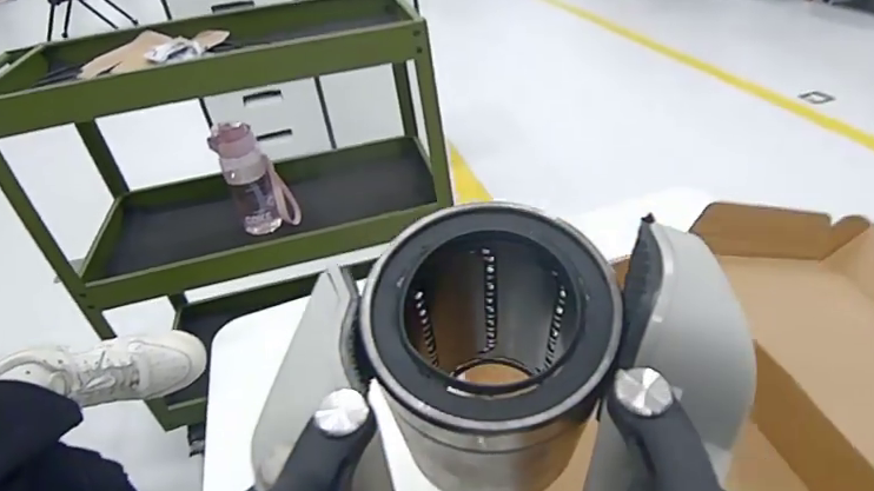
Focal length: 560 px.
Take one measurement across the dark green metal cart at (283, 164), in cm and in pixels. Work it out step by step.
Real span ≈ 64.1 cm
Opposite edges: (18, 214), (443, 135)
Span in pixels = √((443 − 18)² + (214 − 135)²) = 432 px
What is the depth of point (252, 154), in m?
1.00
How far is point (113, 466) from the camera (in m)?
0.62
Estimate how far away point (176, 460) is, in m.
1.19
